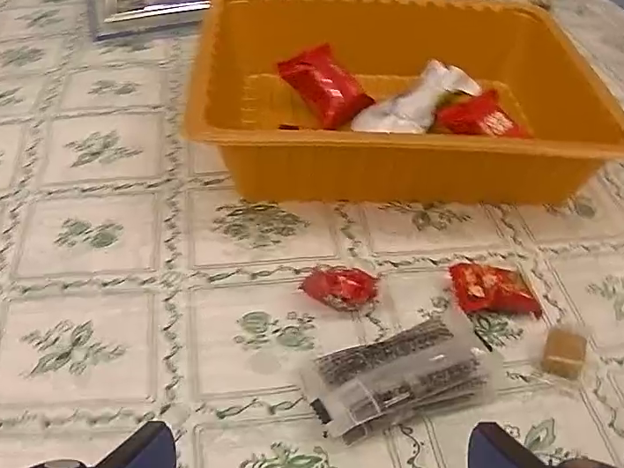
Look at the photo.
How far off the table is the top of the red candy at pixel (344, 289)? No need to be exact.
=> approximately 2 centimetres
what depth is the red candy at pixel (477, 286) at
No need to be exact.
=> approximately 33 centimetres
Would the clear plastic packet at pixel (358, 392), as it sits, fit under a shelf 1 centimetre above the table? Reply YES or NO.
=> NO
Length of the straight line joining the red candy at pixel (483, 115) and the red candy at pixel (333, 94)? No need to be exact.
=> approximately 10 centimetres
